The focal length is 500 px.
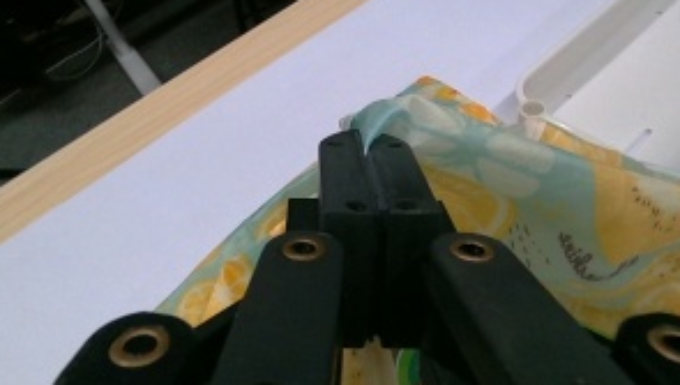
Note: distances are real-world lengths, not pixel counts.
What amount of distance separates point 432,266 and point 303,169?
0.29 m

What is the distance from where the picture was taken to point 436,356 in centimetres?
8.1

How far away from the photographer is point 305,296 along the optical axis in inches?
2.60

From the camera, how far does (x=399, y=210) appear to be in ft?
0.27

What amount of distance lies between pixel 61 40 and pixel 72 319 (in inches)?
71.50

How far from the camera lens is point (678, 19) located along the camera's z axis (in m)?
0.38

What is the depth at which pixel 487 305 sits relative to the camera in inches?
2.53

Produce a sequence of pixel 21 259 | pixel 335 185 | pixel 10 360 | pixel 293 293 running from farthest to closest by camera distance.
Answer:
pixel 21 259, pixel 10 360, pixel 335 185, pixel 293 293

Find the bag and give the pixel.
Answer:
[577, 201]

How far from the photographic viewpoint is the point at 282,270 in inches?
2.79

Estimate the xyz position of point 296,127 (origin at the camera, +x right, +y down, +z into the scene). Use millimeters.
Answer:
(-35, -51, 392)

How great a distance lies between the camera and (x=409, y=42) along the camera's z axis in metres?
0.43

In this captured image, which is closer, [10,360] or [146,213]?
[10,360]

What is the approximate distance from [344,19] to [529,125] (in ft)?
0.75

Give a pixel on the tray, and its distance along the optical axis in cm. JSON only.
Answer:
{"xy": [586, 70], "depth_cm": 35.7}

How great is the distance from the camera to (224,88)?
1.549ft

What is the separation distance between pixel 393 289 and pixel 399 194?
0.053 ft

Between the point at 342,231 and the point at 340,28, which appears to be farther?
the point at 340,28

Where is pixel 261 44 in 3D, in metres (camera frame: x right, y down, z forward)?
(-0.080, -0.151, 0.503)
